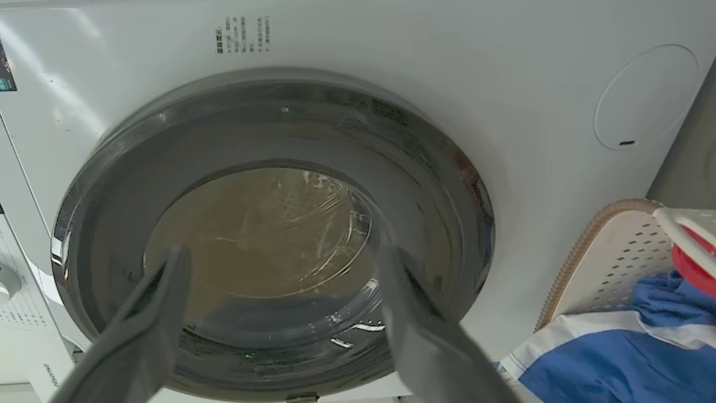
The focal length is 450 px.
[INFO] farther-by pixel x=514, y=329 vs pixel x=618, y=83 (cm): 20.1
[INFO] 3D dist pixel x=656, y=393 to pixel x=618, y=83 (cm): 31.2
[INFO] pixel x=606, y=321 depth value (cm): 54.2
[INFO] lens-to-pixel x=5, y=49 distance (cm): 34.0
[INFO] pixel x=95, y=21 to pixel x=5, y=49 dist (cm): 8.3
